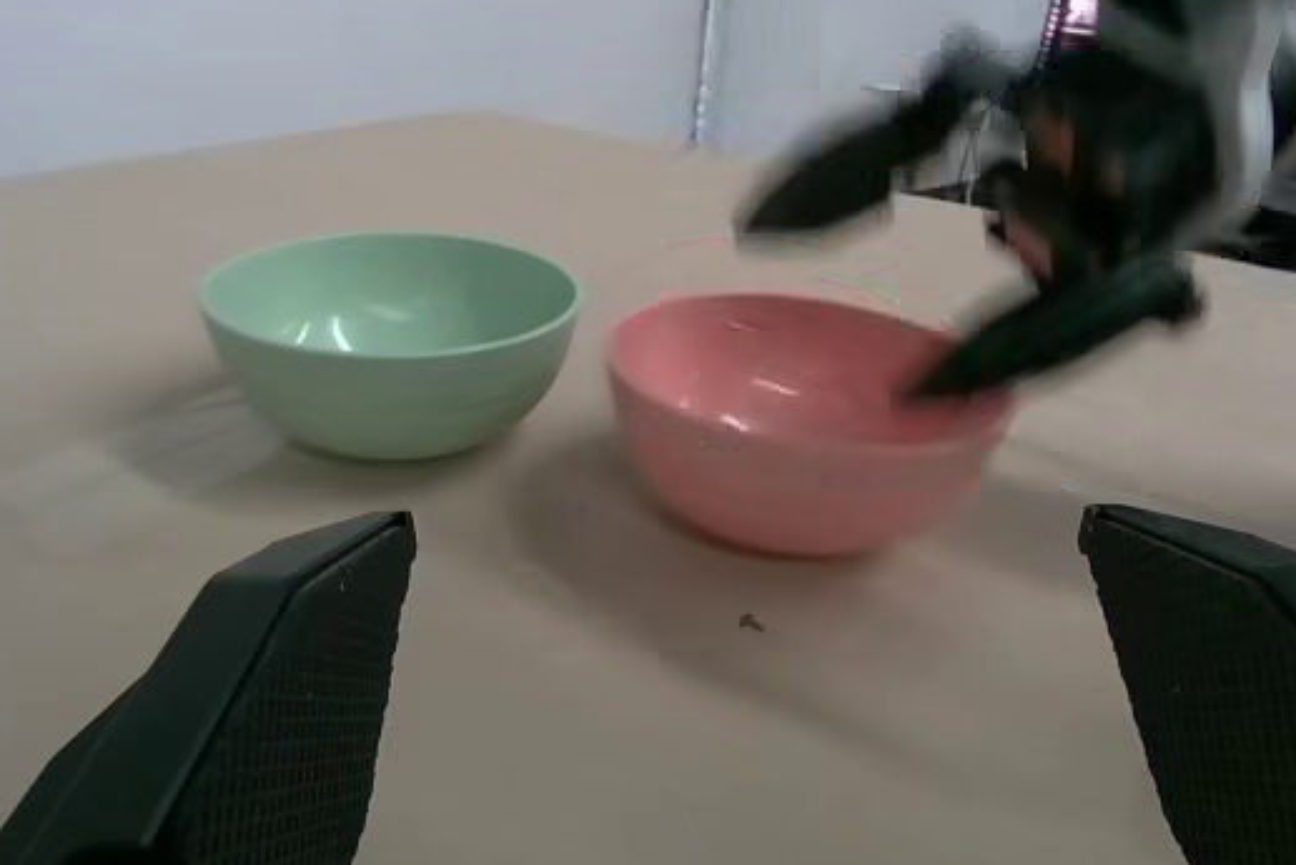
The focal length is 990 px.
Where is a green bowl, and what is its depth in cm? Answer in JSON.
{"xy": [389, 312], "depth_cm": 40.8}
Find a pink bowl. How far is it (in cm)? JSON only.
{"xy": [728, 394], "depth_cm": 36.6}
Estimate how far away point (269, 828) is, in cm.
6.7
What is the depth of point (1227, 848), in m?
0.077
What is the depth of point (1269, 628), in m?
0.072
